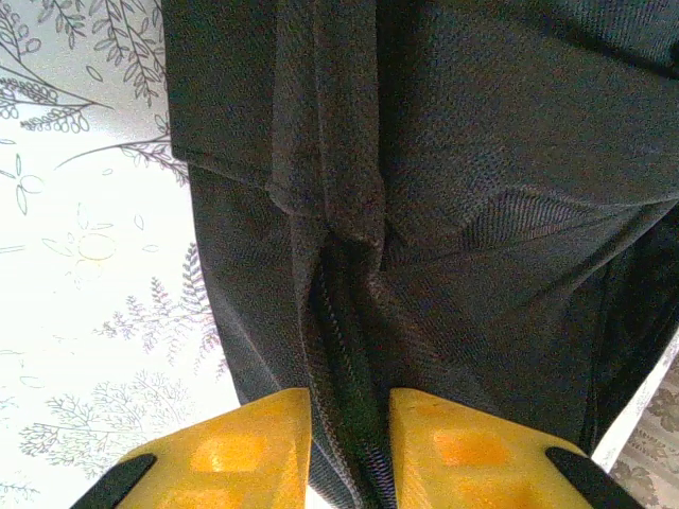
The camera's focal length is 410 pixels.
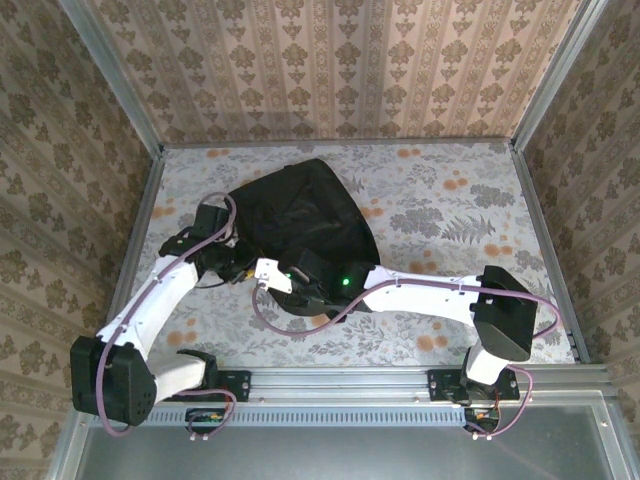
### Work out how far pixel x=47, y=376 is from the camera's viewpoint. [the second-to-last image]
about 166 millimetres

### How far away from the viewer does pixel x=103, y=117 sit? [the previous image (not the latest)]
about 147 millimetres

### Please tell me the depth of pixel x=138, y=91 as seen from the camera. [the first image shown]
about 150 millimetres

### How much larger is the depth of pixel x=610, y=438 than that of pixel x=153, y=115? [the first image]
about 437 millimetres

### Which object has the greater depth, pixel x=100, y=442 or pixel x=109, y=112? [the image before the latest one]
pixel x=100, y=442

